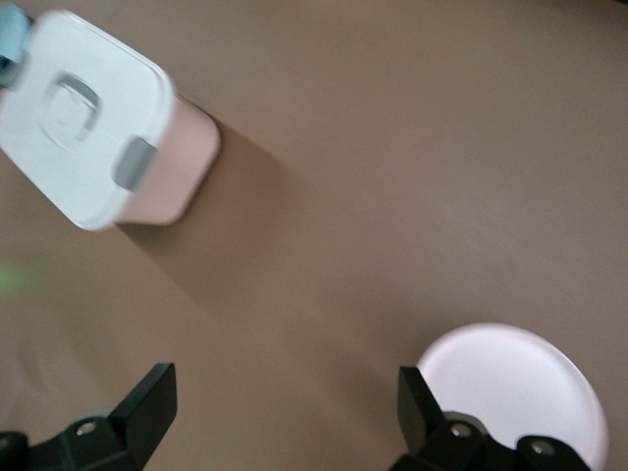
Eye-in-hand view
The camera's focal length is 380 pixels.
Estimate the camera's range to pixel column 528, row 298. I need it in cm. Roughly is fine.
42 cm
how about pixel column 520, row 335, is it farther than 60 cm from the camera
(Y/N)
N
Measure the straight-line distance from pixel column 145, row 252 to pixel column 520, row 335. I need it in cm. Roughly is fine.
58 cm
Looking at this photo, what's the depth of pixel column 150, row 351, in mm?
624 mm
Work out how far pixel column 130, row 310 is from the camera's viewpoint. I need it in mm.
653 mm
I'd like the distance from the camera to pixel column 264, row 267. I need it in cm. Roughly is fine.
56 cm
